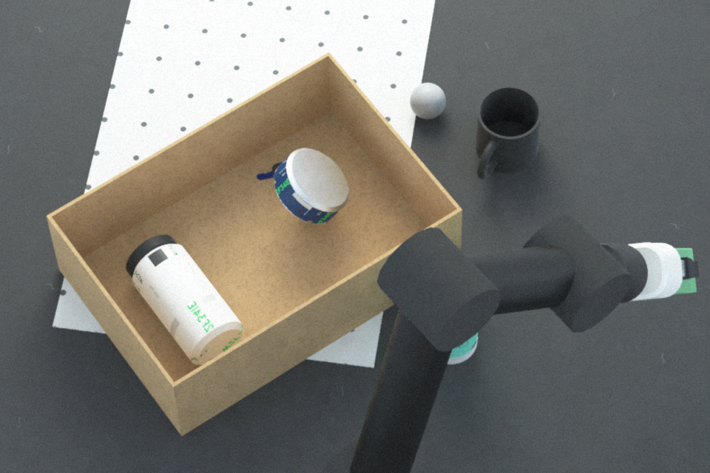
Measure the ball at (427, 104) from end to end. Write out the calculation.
True size ≈ 4.2 cm
Edges: (427, 83), (427, 118)
Size in pixels = 118 − 83 = 35 px
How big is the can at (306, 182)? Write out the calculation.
True size ≈ 8.3 cm
Edges: (284, 160), (337, 212)
Size in pixels = √((337 − 284)² + (212 − 160)²) = 74 px
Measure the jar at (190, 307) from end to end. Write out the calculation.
True size ≈ 15.4 cm
Edges: (142, 243), (223, 351)
Size in pixels = √((223 − 142)² + (351 − 243)²) = 135 px
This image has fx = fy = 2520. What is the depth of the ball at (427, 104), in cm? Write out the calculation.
Depth = focal length × true size / size in pixels = 2520 × 4.2 / 35 = 302.4 cm
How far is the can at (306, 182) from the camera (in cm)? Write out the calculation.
Depth = focal length × true size / size in pixels = 2520 × 8.3 / 74 = 282.6 cm
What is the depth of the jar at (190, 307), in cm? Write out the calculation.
Depth = focal length × true size / size in pixels = 2520 × 15.4 / 135 = 287.5 cm
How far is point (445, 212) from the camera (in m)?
2.825
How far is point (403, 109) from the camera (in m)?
2.995
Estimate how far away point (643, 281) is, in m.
2.554
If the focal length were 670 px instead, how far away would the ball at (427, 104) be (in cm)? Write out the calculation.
Depth = focal length × true size / size in pixels = 670 × 4.2 / 35 = 80.4 cm
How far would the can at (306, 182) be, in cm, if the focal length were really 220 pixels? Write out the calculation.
Depth = focal length × true size / size in pixels = 220 × 8.3 / 74 = 24.7 cm
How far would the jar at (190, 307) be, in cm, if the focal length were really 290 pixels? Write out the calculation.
Depth = focal length × true size / size in pixels = 290 × 15.4 / 135 = 33.1 cm
